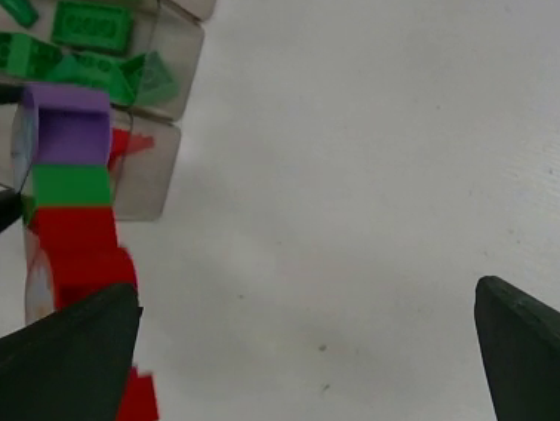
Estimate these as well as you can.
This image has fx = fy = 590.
Question: Of the left or right border of the picture, which does the purple brick at (71, 116) sit away from?
a: left
b: right
Answer: b

Question: Was the camera aimed too far left to have the purple brick at (71, 116) centred?
a: yes
b: no
Answer: b

